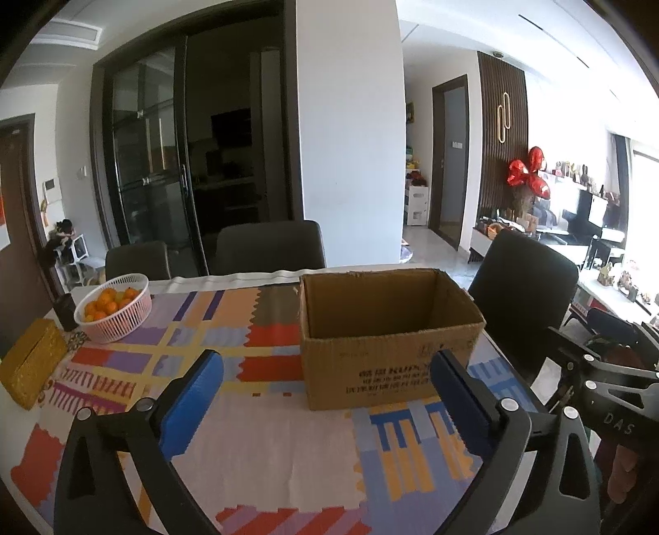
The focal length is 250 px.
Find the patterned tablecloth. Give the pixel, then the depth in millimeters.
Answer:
(263,444), 285 millimeters

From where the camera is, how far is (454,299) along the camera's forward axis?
352mm

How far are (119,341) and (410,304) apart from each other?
65.5 centimetres

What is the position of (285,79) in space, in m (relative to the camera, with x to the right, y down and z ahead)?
(-0.226, -1.096, 1.053)

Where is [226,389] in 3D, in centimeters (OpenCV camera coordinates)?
(-16.6, 18.2, 36.8)

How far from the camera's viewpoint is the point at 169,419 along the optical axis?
0.061 metres

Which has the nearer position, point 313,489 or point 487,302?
point 313,489

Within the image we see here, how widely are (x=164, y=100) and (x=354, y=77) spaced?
1202 mm

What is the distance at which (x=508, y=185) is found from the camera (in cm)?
201.5

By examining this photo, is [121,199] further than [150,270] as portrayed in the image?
Yes

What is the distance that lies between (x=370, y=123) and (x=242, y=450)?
146.3 cm

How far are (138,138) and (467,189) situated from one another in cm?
303.7

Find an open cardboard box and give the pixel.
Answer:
(382,345)

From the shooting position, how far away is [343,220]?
1446 mm

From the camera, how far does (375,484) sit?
0.229m

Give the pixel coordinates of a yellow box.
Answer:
(29, 366)

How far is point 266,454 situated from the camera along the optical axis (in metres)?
0.271

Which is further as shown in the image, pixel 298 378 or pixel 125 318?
pixel 125 318

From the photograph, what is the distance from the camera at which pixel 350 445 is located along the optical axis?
0.284 meters

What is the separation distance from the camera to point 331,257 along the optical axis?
5.093 feet
